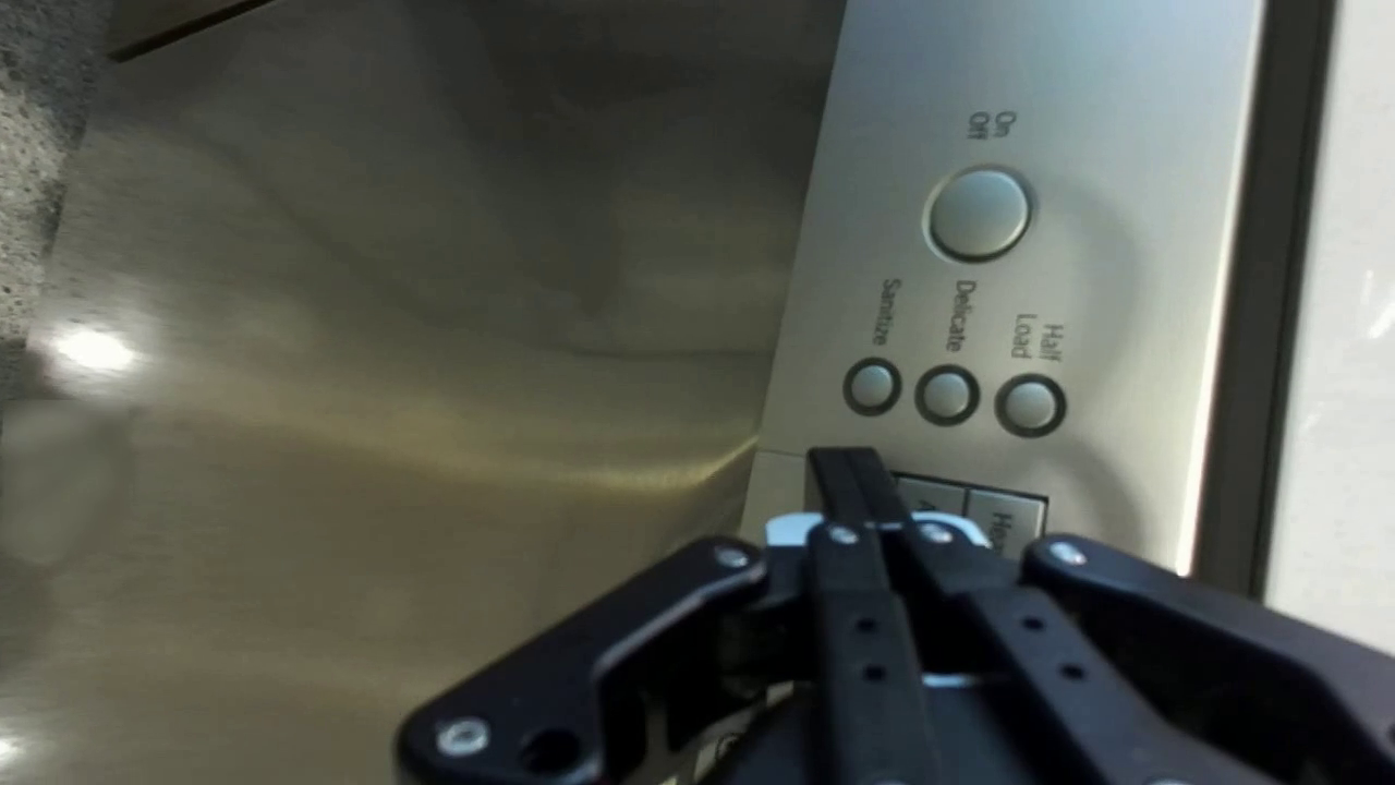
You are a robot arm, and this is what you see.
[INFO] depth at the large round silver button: 0.179 m
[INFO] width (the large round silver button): 0.021 m
